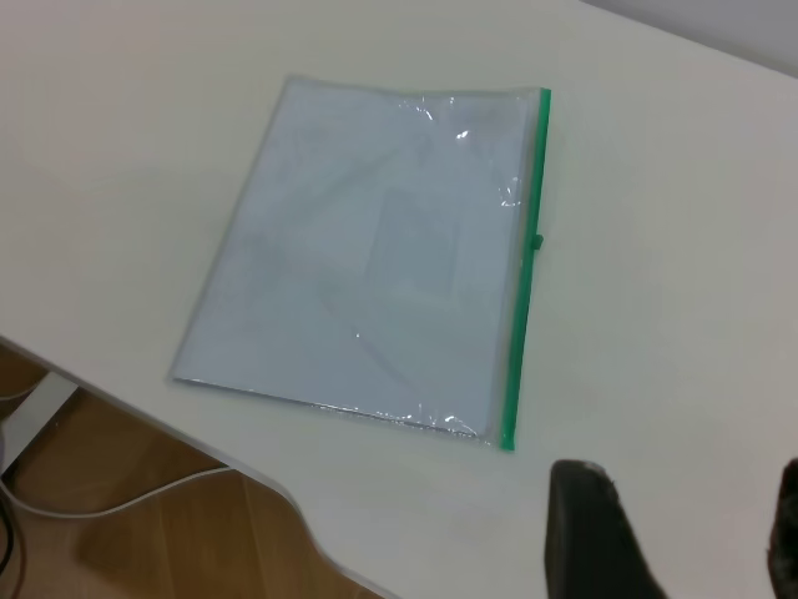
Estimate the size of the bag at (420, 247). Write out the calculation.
True size: about 23.8 cm
Opposite edges: (234, 208), (532, 271)
Apparent size = sqrt((532 - 234)^2 + (271 - 208)^2) = 305 px
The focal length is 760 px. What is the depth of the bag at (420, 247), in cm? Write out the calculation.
Distance from the camera = focal length * true size / apparent size = 760 * 23.8 / 305 = 59.3 cm
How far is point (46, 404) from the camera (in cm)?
138.3
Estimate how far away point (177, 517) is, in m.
1.300
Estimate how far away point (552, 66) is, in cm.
69.0
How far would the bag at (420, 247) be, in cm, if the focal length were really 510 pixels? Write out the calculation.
Distance from the camera = focal length * true size / apparent size = 510 * 23.8 / 305 = 39.8 cm
